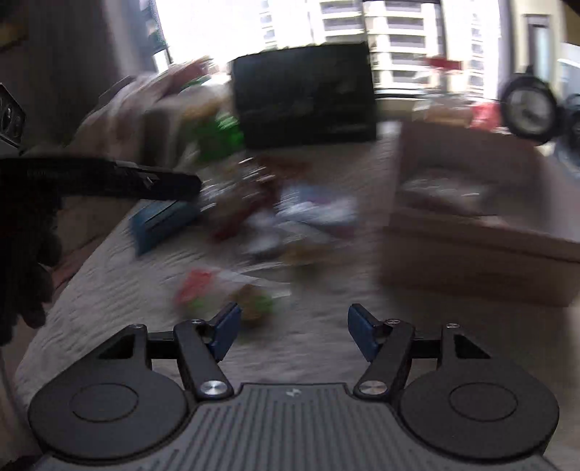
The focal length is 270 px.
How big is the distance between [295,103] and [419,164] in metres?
0.21

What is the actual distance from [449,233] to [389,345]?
102mm

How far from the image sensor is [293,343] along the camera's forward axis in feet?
0.59

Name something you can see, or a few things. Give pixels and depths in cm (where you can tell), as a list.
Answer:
- pale textured tablecloth [109,290]: 24.8 cm
- small red-and-green packet [225,295]

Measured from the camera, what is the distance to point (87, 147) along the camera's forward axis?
465 millimetres

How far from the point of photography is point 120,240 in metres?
0.32

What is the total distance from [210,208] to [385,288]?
0.18m

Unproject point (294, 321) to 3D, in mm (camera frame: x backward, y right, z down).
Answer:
(-193, 2, 57)

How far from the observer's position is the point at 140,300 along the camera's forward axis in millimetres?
231

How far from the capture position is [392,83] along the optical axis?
2.01 m

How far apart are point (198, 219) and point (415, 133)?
10.96 inches

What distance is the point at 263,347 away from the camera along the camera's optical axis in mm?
180

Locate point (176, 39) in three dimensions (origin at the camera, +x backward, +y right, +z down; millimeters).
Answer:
(-2096, -1252, -2213)

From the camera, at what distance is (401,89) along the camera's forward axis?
201.0 centimetres

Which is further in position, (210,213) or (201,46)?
(201,46)

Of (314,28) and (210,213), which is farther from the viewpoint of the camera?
(314,28)

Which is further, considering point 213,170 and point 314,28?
point 314,28

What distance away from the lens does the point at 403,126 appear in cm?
27.7
